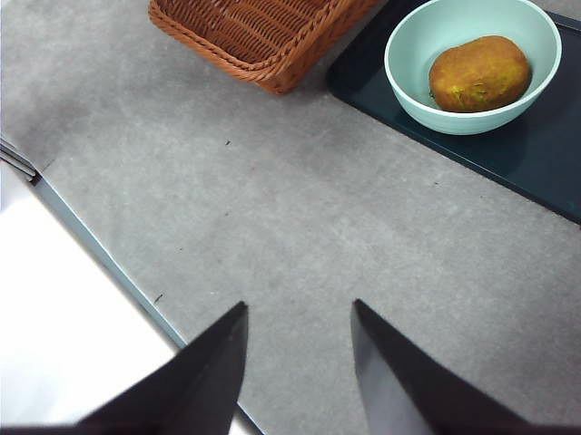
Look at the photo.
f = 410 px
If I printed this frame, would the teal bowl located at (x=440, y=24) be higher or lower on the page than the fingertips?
higher
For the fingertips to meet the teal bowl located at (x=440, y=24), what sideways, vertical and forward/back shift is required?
118 millimeters to the right / 97 millimeters up / 269 millimeters forward
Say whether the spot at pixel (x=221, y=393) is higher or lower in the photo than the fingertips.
lower
